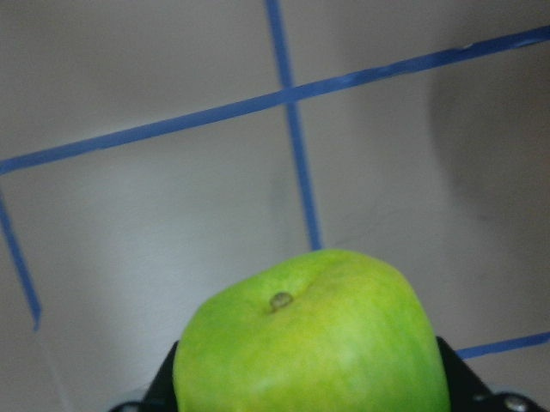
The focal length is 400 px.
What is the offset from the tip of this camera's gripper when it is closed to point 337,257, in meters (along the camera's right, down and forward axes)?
(0.014, -0.036, 0.010)

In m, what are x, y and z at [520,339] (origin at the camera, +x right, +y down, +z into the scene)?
(0.202, 0.111, 0.330)

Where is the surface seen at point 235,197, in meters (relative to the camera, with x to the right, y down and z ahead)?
(-0.032, -0.006, 0.311)

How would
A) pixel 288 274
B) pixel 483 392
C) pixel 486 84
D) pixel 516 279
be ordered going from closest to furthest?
pixel 483 392 → pixel 288 274 → pixel 486 84 → pixel 516 279

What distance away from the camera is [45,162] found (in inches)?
12.20

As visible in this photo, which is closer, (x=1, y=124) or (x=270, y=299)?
(x=270, y=299)

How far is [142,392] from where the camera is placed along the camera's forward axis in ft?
1.152

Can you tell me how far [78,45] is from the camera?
0.290 metres

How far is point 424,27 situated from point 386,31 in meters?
0.027

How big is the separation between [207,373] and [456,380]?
73mm

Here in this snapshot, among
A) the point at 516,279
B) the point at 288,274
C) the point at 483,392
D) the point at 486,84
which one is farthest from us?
the point at 516,279

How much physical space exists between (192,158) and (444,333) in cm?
24.9

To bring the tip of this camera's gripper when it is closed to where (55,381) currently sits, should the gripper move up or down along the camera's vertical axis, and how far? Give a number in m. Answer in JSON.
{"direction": "down", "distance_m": 0.098}

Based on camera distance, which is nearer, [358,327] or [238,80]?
[358,327]

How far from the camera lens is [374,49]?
0.285 metres

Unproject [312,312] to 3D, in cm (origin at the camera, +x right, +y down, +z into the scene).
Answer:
(1.0, 3.1, 11.7)

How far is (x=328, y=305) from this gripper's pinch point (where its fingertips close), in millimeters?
50

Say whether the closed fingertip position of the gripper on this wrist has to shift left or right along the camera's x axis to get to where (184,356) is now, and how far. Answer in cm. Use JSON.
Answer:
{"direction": "left", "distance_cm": 4.1}

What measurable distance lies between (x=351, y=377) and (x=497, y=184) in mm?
256

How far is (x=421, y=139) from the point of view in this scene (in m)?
0.297

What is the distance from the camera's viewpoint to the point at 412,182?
11.97 inches

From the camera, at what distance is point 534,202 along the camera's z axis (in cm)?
30.4

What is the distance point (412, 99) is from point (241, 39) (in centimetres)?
13.1

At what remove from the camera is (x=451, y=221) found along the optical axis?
1.016ft

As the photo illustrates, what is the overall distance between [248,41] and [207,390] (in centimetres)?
24.4

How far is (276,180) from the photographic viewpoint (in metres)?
0.307

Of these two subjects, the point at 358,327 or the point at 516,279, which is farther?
the point at 516,279
